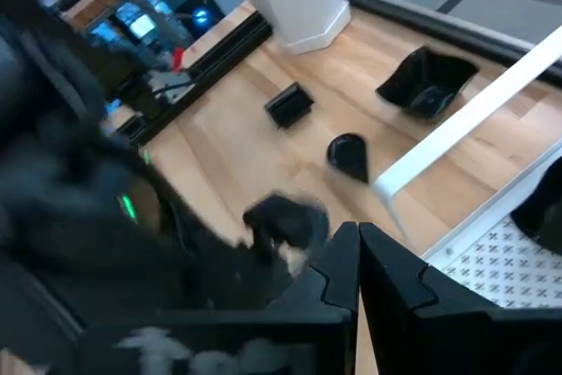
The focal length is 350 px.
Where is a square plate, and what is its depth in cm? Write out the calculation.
Position in the image: (424, 83)
Edges: (402, 108), (450, 55)
Apparent span = √((450 − 402)² + (108 − 55)²) = 72 px
True span ≈ 7.8 cm
Depth = focal length × true span ÷ apparent span = 350 × 7.8 ÷ 72 = 37.9 cm
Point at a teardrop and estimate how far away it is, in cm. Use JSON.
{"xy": [350, 154], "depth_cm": 39.9}
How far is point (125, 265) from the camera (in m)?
0.13
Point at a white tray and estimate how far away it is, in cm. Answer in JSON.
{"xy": [493, 258], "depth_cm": 29.2}
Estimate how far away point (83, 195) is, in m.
0.12
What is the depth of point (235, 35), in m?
0.65
